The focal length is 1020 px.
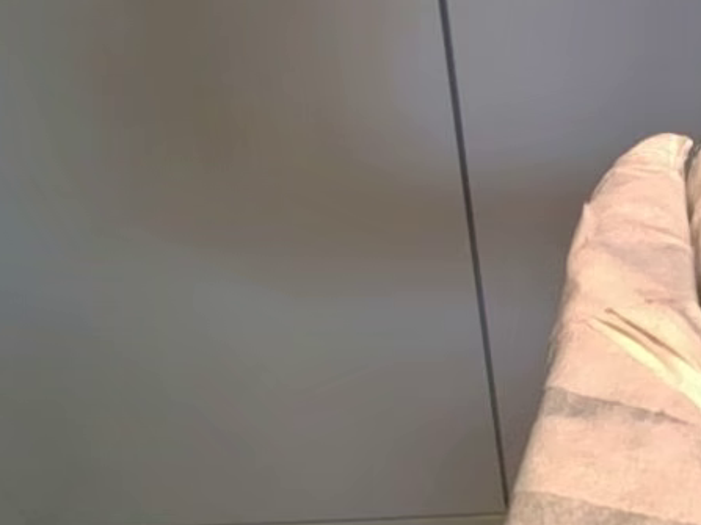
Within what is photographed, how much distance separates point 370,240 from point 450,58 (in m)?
0.174

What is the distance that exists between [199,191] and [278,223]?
5.7cm

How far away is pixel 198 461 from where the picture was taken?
1000mm

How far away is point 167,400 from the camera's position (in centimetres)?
92.6

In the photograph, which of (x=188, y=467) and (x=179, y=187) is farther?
(x=188, y=467)

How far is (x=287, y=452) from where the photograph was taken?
0.978 meters

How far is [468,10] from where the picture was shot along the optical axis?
60.3 centimetres

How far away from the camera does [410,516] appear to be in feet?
3.473

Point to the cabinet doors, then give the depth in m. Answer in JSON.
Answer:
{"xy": [436, 46], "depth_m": 0.625}

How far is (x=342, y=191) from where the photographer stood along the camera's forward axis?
2.375 feet

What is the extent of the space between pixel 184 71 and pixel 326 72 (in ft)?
0.280

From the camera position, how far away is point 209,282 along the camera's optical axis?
0.806m

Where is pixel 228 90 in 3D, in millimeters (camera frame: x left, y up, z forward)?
(72, 108, 667)

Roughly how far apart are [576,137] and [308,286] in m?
0.245

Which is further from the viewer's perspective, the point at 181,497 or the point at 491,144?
the point at 181,497

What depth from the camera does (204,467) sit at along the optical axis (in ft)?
3.293

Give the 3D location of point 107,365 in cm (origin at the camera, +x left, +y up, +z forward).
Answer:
(18.7, -8.1, 89.1)
